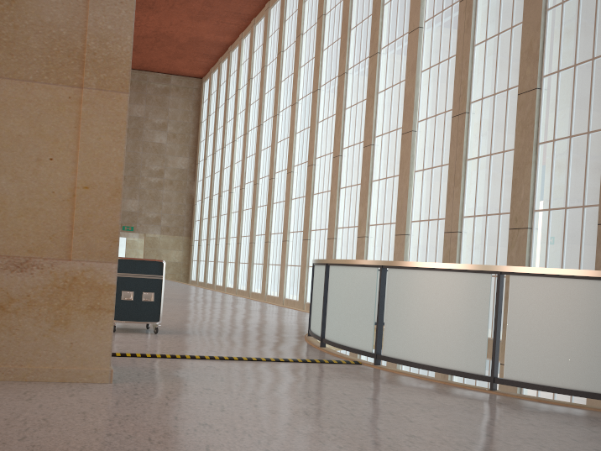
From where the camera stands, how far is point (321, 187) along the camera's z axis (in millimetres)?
33819

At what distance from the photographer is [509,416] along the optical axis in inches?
338

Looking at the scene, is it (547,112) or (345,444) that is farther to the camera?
(547,112)

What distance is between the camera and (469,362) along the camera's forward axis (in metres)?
10.8

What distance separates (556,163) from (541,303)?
9.05 m

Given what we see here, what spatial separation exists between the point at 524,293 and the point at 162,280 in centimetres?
765

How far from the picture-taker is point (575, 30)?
18.1 metres

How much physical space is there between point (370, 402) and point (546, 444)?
222 cm

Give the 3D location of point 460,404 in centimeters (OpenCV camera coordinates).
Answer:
(197, 221, 919)

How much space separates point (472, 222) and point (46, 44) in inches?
599

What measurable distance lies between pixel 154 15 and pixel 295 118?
16.2 m

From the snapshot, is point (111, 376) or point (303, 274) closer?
point (111, 376)

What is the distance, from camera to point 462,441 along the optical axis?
278 inches

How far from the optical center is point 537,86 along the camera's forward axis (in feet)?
62.7

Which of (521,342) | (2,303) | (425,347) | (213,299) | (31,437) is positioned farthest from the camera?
(213,299)

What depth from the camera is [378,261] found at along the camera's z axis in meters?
12.5

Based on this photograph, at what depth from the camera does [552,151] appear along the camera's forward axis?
60.6 ft

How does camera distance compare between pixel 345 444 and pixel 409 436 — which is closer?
pixel 345 444

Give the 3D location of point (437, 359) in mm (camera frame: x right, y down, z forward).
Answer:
(2056, 2020, 11190)

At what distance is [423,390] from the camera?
10143 mm

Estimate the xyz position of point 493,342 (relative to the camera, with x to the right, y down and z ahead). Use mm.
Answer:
(2695, 1633, 10458)

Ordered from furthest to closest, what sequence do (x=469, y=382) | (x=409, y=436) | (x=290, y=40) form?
(x=290, y=40)
(x=469, y=382)
(x=409, y=436)

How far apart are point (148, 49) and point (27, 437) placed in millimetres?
53400
